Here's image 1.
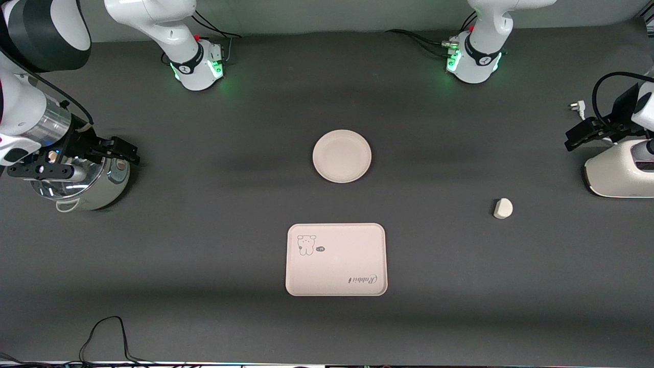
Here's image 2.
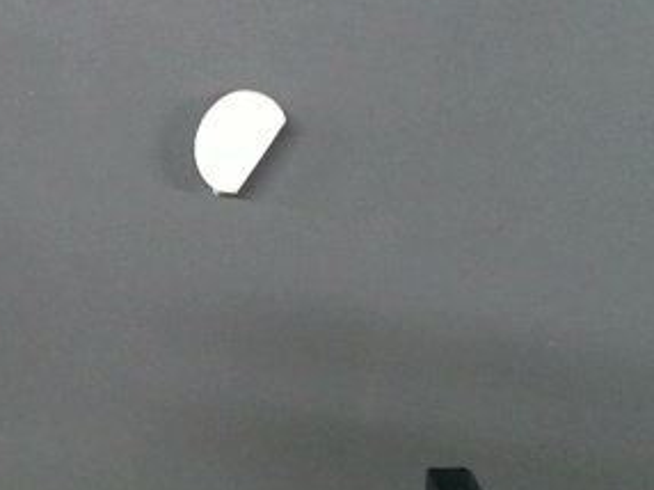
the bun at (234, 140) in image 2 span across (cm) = 4.4
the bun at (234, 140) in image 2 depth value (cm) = 53.0
